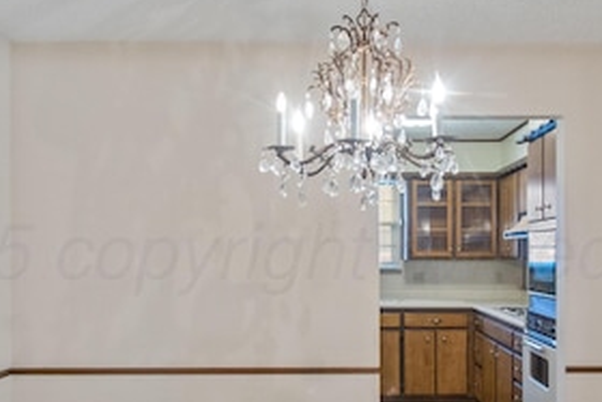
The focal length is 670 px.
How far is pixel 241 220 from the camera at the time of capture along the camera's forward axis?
3.55 m

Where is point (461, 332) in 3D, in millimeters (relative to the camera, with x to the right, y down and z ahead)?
(1465, 1201, 5919)

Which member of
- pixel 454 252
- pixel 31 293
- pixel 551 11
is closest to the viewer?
pixel 551 11

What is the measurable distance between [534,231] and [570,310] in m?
0.83

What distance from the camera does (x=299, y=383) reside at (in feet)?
11.4

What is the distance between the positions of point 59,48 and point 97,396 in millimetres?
1825

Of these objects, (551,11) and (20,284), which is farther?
(20,284)

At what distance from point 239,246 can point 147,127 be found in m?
0.78

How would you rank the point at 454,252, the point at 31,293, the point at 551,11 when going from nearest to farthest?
the point at 551,11 → the point at 31,293 → the point at 454,252

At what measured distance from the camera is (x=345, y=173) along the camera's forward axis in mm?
3568

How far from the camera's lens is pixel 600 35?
3337 mm

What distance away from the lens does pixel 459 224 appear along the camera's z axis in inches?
256

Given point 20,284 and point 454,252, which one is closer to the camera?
point 20,284

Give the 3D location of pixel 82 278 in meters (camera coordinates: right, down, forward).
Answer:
(-1.13, 0.42, 3.58)

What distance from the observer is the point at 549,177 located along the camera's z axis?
3.94 metres

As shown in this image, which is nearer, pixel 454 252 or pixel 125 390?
pixel 125 390

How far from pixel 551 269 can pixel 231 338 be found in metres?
1.86

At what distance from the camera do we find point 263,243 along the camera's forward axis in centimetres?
353

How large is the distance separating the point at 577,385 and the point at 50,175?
2977 millimetres

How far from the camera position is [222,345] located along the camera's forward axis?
3510 mm

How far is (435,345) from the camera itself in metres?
5.95

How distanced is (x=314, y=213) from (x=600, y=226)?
152cm

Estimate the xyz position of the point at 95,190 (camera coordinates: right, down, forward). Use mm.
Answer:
(-1055, -42, 3598)
